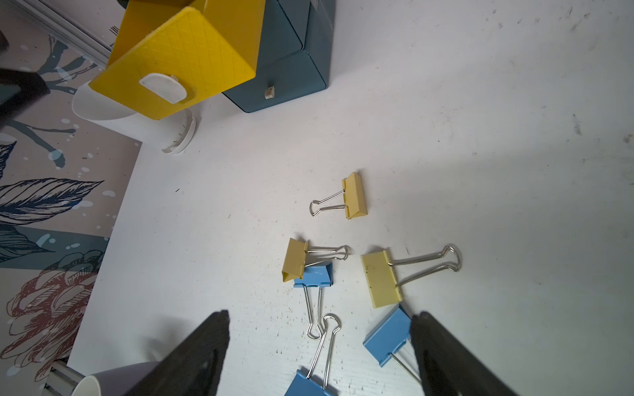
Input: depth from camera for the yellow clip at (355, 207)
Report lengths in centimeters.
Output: About 27.7 centimeters
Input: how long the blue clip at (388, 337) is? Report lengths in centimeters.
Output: About 5.1 centimeters
